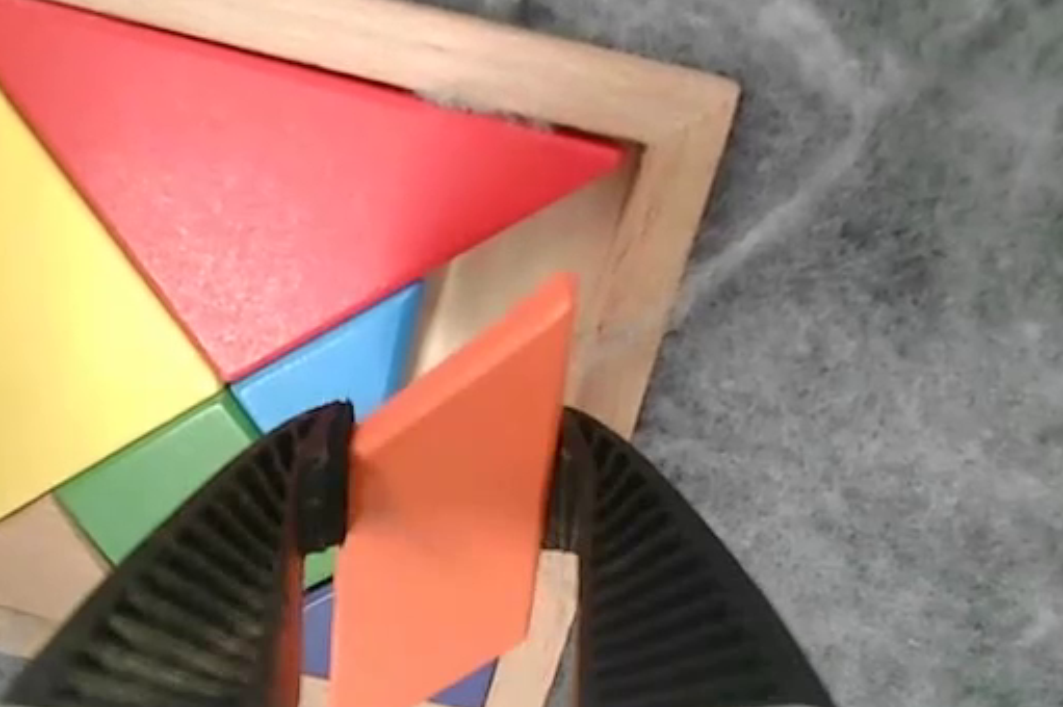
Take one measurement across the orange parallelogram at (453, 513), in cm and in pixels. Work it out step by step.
True size ≈ 2.6 cm
Endpoints: (351, 499), (543, 526)
Size in pixels = sqrt((543 - 351)^2 + (526 - 499)^2) = 194 px
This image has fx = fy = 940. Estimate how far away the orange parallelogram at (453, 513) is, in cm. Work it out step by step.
Depth = focal length * true size / size in pixels = 940 * 2.6 / 194 = 12.6 cm
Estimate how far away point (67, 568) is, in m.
0.166
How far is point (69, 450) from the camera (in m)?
0.155
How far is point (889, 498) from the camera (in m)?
0.159
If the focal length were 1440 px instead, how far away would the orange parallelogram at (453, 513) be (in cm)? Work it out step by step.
Depth = focal length * true size / size in pixels = 1440 * 2.6 / 194 = 19.3 cm
